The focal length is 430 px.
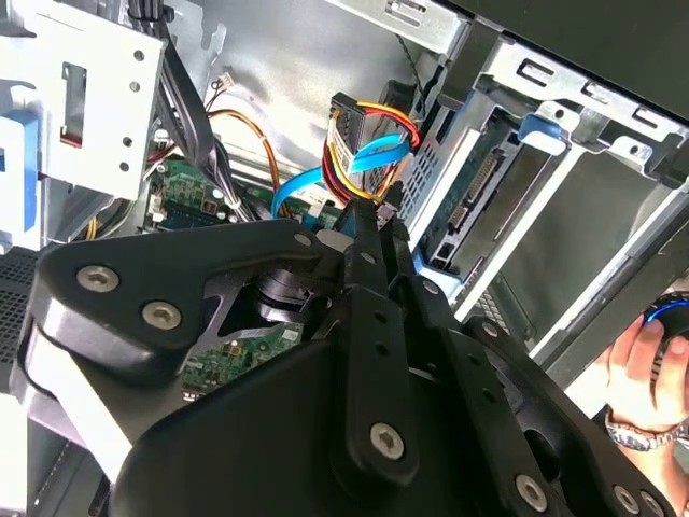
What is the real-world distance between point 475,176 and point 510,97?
33 mm

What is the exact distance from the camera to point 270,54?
284mm

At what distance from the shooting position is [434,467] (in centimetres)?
7.0

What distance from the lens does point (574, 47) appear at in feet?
0.418

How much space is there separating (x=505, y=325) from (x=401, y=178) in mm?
110

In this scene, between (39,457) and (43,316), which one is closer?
(43,316)

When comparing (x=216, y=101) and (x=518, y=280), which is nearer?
(x=518, y=280)

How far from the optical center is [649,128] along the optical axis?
14.7 cm

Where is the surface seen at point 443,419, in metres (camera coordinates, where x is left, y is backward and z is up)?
(-0.019, -0.082, -0.031)

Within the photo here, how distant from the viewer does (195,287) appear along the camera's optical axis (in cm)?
8.0

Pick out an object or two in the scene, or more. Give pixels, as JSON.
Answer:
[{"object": "red-black wire", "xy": [337, 183]}]

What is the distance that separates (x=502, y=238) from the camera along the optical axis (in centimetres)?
19.0

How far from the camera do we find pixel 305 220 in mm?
283

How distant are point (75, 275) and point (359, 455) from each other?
5.3 centimetres

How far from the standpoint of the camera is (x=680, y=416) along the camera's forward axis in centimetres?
39.3

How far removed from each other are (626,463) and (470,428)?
1.60 inches

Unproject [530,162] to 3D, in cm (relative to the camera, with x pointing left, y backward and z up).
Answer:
(-7.5, -16.9, 3.8)

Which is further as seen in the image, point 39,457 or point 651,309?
point 651,309
